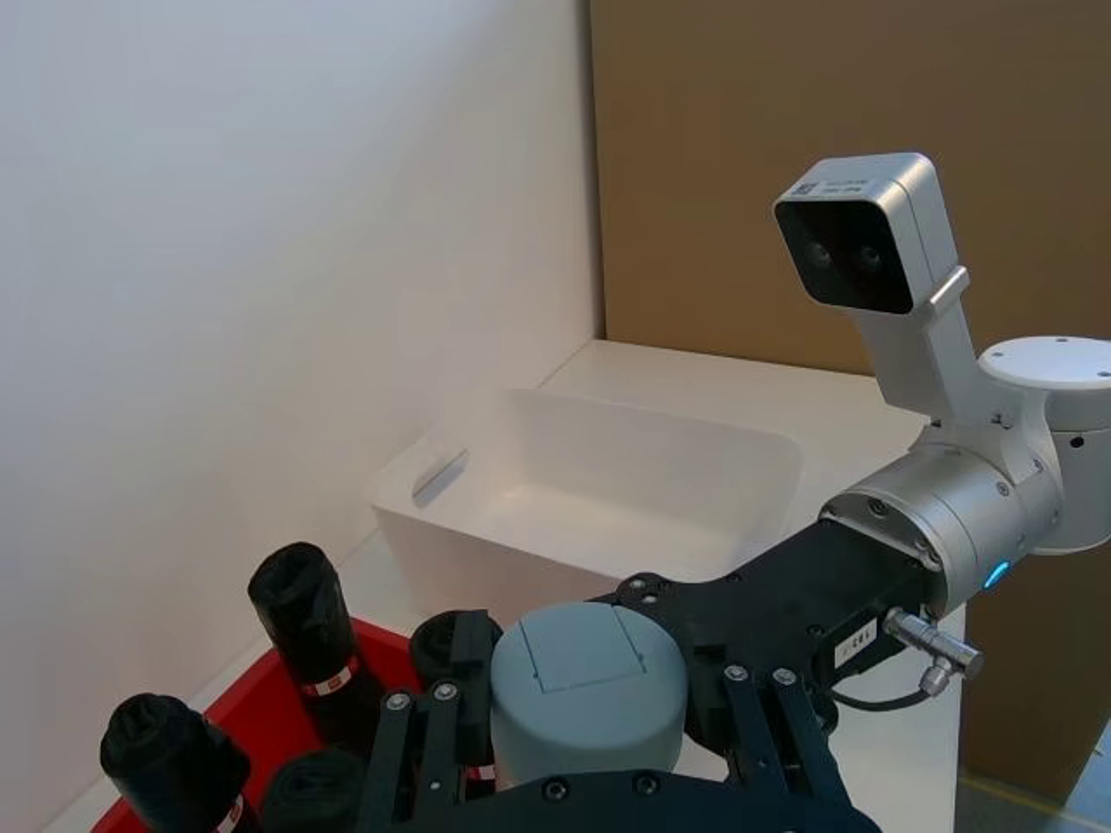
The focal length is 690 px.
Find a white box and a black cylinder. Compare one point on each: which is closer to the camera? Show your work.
White box: at (539, 498), depth ≈ 66.8 cm
Black cylinder: at (176, 767), depth ≈ 29.7 cm
Depths: 29.7 < 66.8
Answer: black cylinder
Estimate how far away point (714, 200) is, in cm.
85.0
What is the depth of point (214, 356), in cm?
48.1
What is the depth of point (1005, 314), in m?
0.747
